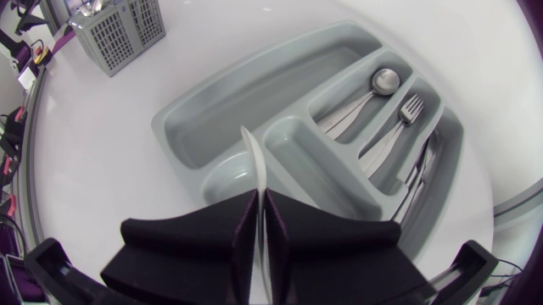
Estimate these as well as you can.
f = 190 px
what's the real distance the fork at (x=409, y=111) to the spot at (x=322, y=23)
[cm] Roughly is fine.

About 27cm

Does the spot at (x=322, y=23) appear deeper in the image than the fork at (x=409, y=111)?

Yes

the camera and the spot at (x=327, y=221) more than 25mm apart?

Yes

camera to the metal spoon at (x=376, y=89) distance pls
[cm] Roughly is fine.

About 25cm

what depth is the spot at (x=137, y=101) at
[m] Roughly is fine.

About 0.23m

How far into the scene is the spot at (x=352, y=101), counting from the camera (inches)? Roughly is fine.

About 9in

